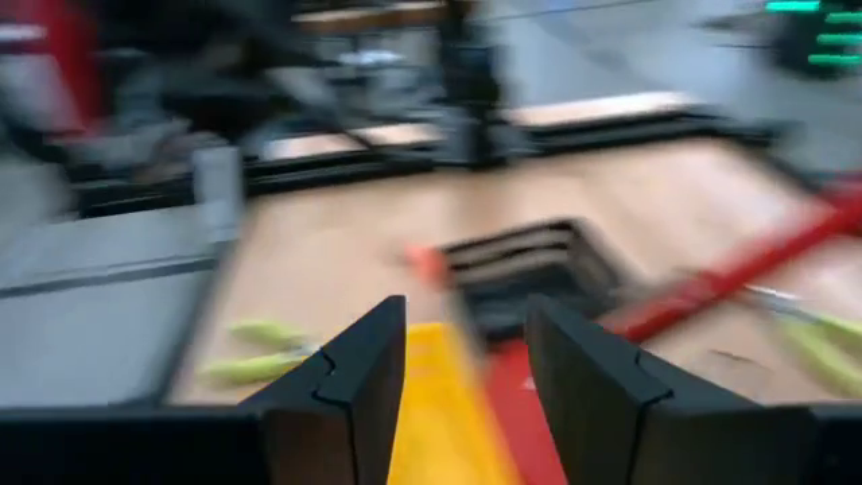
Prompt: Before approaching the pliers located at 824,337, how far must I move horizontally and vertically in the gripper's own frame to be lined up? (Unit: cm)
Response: Move the gripper 32.2 centimeters right and 14.9 centimeters down.

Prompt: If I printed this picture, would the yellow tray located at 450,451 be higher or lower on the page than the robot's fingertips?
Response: In the picture, the yellow tray located at 450,451 appears lower than the robot's fingertips.

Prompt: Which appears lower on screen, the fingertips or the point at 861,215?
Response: The fingertips are lower in the photo.

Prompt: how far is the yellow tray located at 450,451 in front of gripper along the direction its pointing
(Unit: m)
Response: Close to 0.154 meters.

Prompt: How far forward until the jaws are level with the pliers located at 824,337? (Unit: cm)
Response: Estimated 21.8 centimeters.

